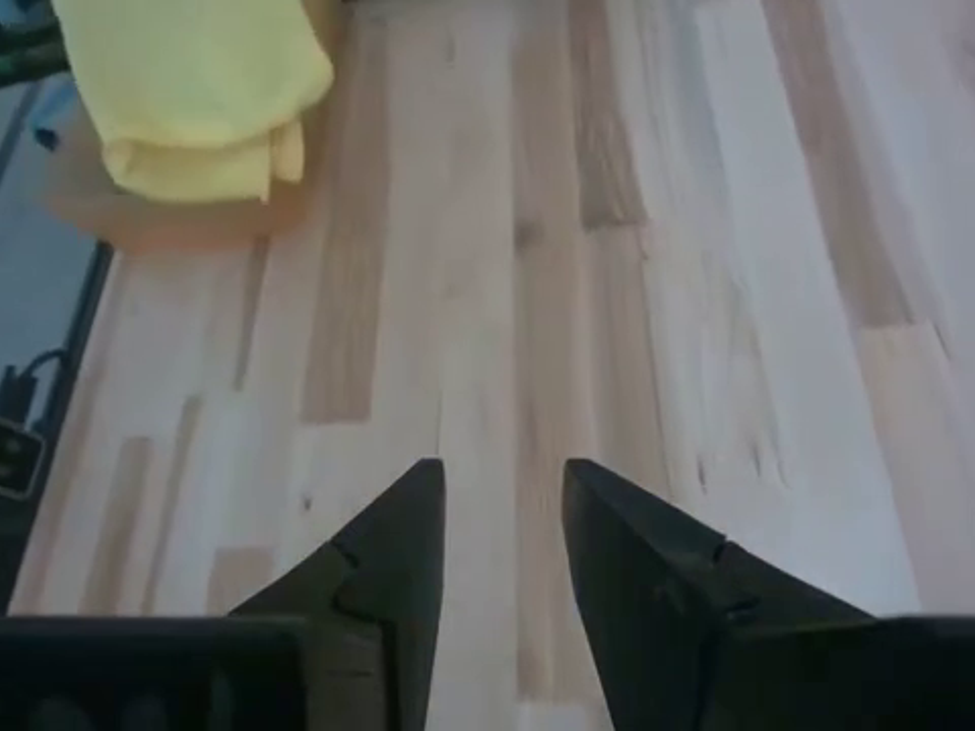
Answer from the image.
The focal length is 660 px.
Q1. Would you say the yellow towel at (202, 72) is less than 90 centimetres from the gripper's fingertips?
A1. Yep

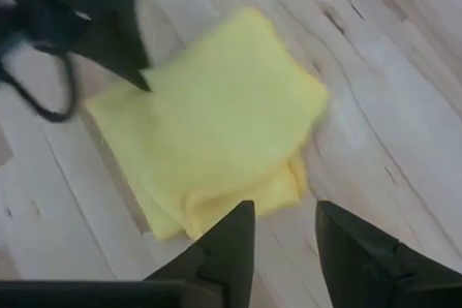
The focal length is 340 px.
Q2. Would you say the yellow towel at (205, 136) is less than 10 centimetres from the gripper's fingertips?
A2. Nope

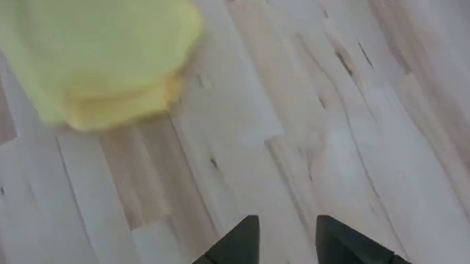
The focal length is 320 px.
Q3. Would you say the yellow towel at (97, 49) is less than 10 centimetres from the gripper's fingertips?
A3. Nope

